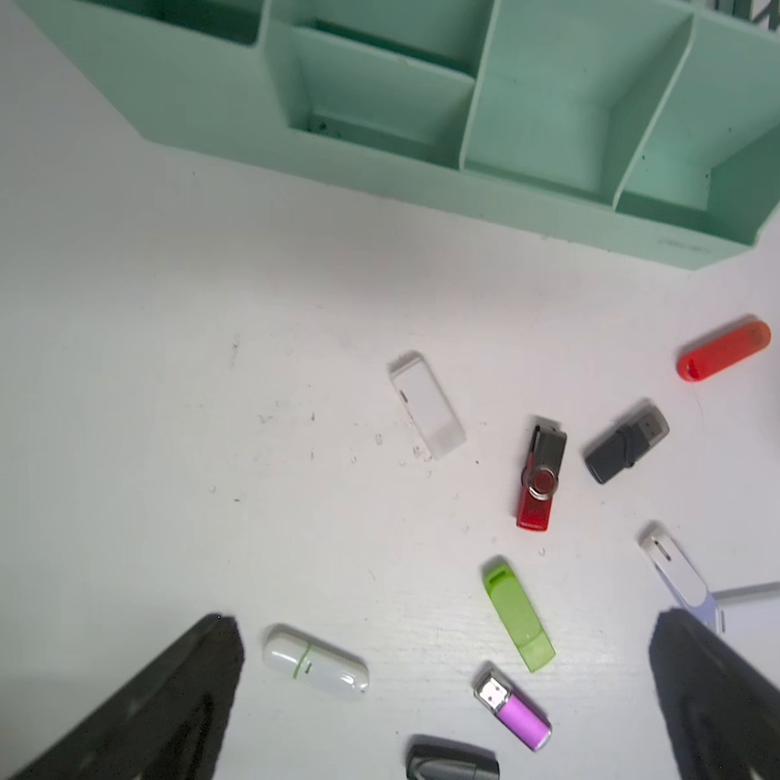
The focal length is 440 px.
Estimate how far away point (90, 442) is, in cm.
21.9
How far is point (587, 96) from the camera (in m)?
0.227
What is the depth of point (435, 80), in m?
0.188
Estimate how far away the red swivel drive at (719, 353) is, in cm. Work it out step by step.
Physical size ≈ 6.5 cm
Edge pixels: (679, 374), (769, 329)
Size in the image = √((769 - 679)² + (374 - 329)²) = 101 px
Depth = focal length · physical size / size in the image = 440 · 6.5 / 101 = 28.3 cm
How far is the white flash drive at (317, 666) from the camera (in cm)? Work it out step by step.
Physical size ≈ 5.8 cm
Edge pixels: (265, 644), (367, 687)
Size in the image = √((367 - 265)² + (687 - 644)²) = 111 px
Depth = focal length · physical size / size in the image = 440 · 5.8 / 111 = 23.0 cm
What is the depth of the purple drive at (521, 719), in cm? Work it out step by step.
Physical size ≈ 5.1 cm
Edge pixels: (480, 678), (545, 743)
Size in the image = √((545 - 480)² + (743 - 678)²) = 92 px
Depth = focal length · physical size / size in the image = 440 · 5.1 / 92 = 24.4 cm
